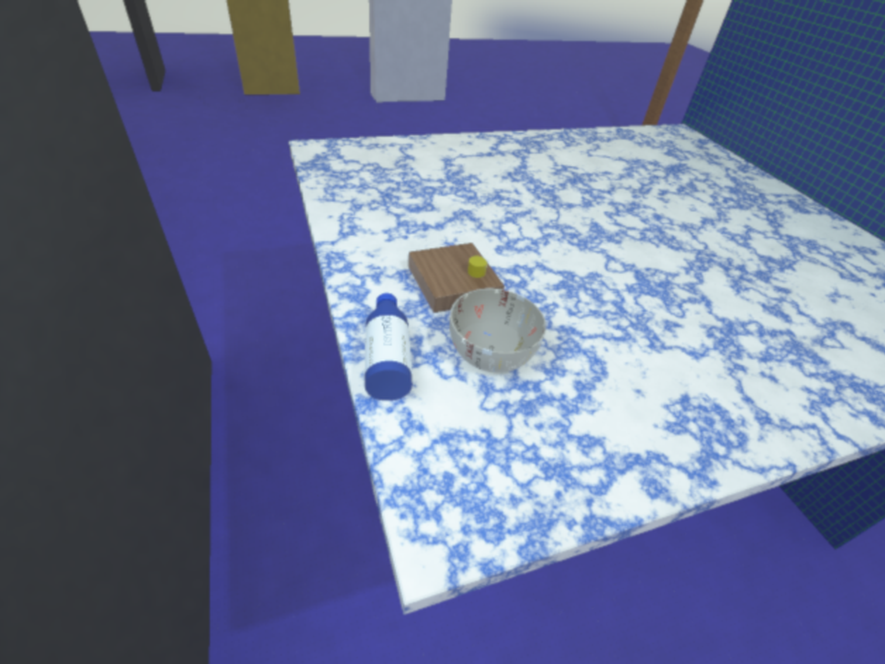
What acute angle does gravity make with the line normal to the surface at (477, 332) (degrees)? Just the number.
1
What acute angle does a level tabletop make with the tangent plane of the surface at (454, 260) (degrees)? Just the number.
0
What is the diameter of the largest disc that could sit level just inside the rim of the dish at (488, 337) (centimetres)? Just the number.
12
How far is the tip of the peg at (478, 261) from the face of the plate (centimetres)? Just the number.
2
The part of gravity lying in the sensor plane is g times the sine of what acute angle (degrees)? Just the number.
47
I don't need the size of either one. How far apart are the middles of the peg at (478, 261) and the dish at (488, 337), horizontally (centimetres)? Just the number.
14
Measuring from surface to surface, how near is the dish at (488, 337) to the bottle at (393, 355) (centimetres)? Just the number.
5
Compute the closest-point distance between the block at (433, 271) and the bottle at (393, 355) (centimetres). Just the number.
5
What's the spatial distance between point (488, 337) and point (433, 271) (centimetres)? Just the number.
14
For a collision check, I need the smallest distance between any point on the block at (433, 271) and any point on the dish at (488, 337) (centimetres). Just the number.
3
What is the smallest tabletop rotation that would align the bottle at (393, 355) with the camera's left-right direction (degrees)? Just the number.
84
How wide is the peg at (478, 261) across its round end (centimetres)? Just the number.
3
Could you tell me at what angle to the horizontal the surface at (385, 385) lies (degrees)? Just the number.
90
